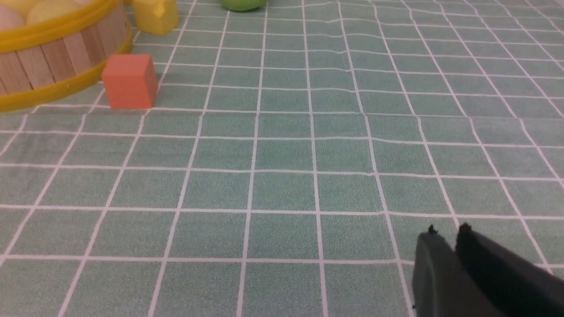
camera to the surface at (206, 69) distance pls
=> 40.6 cm
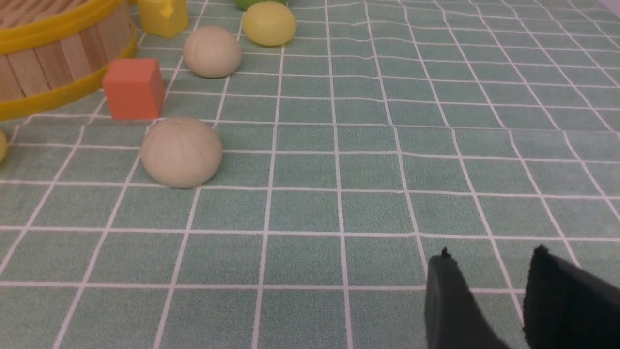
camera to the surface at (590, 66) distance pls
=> 45.5 cm
